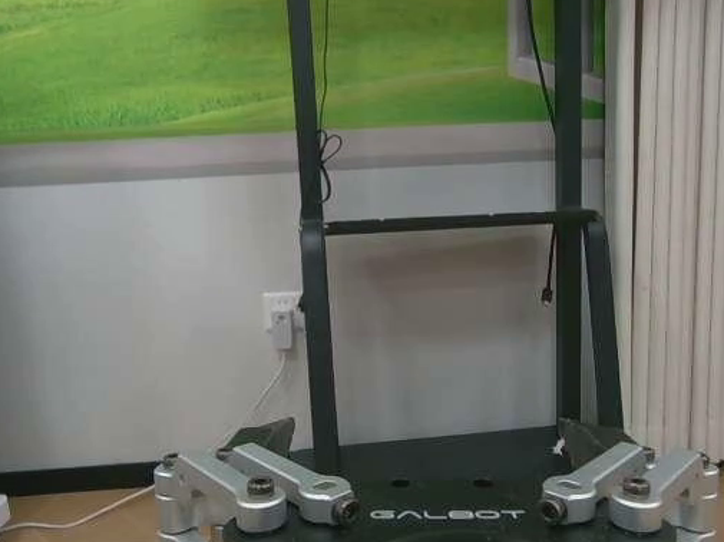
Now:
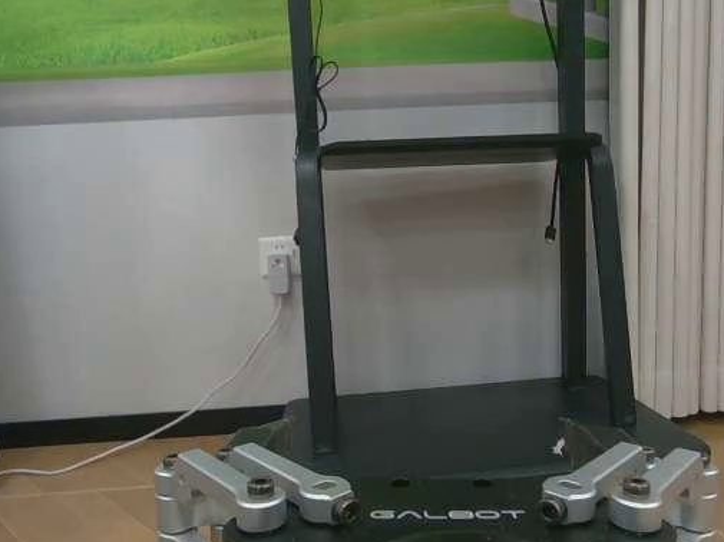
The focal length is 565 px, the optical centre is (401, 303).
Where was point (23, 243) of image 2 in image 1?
[32, 299]
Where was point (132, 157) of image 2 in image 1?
[138, 215]
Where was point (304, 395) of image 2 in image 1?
[308, 441]
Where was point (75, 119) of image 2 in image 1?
[82, 180]
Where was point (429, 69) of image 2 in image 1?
[429, 130]
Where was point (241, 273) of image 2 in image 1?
[245, 327]
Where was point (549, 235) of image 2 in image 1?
[546, 298]
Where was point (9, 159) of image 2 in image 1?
[17, 219]
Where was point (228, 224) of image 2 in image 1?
[233, 280]
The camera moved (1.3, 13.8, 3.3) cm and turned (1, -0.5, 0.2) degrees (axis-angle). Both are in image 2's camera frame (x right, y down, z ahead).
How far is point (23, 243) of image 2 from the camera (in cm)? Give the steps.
In image 1: (32, 299)
Lens distortion: small
With the camera's turn undone = (32, 299) rotated by (-1, 0.5, -0.2) degrees = (39, 310)
Shift in y = 310 - 243 = 67 px
Pixels from centre = 310 - 303 = 7 px
Depth = (focal length * move down - pixels from centre * move ahead) / shift = (565 * 13.8 - 7 * 3.3) / 67 = (7797 - 23.1) / 67 = 7773.9 / 67 = 116.0 cm
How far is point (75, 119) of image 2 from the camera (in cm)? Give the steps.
In image 1: (82, 180)
Lens distortion: small
With the camera's turn undone = (82, 180) rotated by (-1, 0.5, -0.2) degrees = (89, 192)
Shift in y = 192 - 119 = 73 px
Pixels from centre = 192 - 303 = -111 px
Depth = (focal length * move down - pixels from centre * move ahead) / shift = (565 * 13.8 - (-111) * 3.3) / 73 = (7797 - (-366.3)) / 73 = 8163.3 / 73 = 111.8 cm
